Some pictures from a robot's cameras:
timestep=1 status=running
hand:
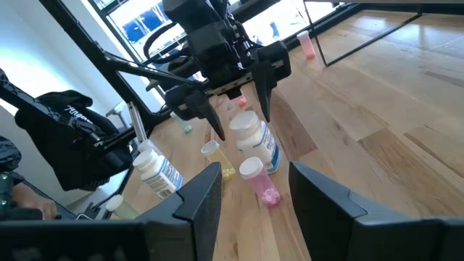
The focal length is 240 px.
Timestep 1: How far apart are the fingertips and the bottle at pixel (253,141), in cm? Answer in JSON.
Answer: {"value_cm": 17.9}
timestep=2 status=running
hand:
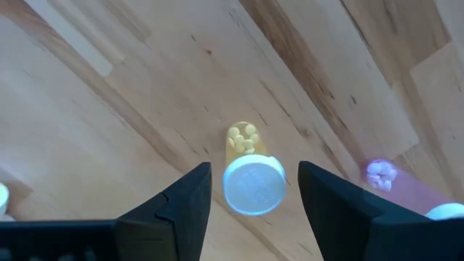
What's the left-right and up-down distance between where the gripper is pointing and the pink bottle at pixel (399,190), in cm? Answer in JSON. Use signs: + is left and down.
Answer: {"left_cm": -11.3, "down_cm": 4.9}
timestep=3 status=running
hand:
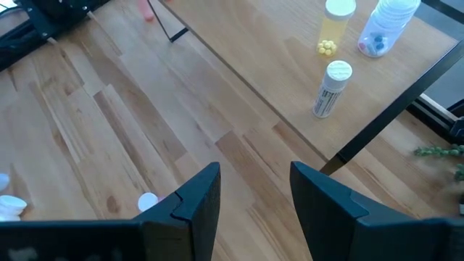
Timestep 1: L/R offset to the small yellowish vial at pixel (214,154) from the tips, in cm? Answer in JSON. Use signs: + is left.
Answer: {"left_cm": 4.3}
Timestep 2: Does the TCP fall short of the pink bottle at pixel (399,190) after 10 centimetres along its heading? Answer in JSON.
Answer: {"value": false}
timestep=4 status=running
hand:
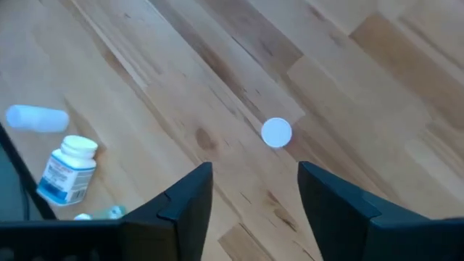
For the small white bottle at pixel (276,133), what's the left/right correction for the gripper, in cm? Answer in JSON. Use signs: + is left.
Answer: {"left_cm": -2.4}
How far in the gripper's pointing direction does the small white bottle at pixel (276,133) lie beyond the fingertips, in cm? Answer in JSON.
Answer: {"value_cm": 9.6}
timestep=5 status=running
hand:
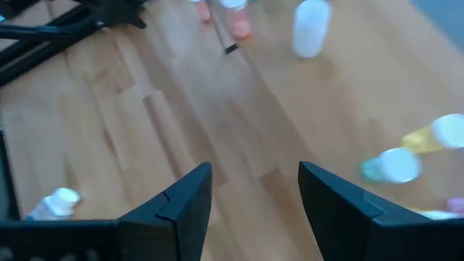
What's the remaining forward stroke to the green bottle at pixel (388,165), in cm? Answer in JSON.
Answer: {"value_cm": 6.7}
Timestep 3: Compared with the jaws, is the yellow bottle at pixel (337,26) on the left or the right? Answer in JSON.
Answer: {"value": "right"}
